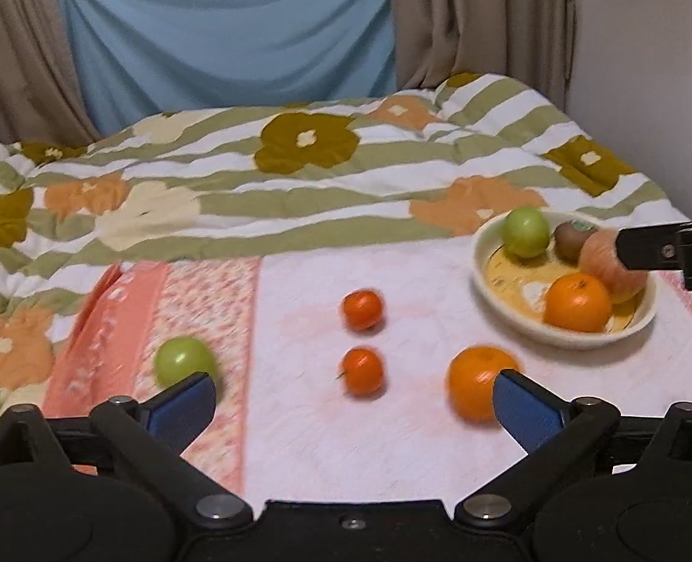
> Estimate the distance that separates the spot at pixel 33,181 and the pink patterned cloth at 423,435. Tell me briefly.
The distance is about 1.200 m.
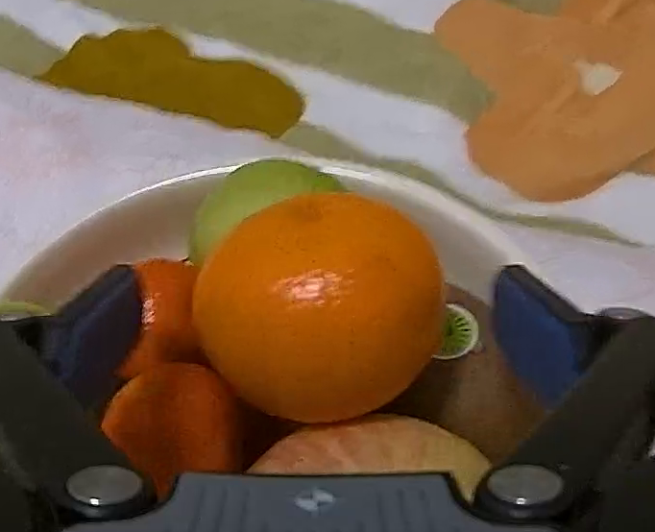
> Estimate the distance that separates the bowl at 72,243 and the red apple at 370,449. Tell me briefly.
The distance is about 0.134 m.
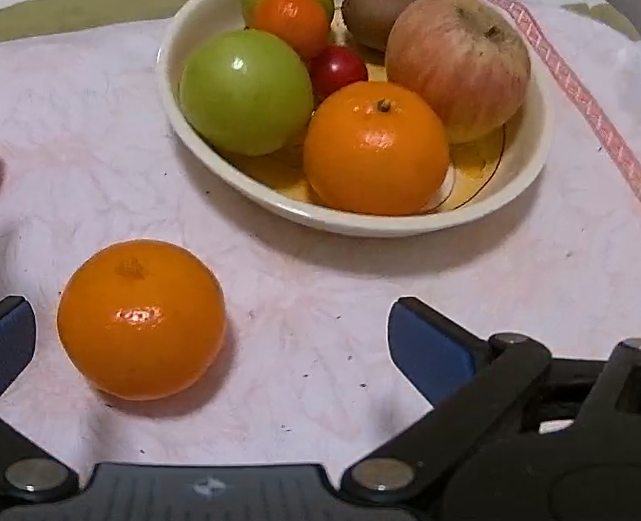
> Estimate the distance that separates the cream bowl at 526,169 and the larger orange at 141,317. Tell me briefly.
The distance is about 0.172 m.
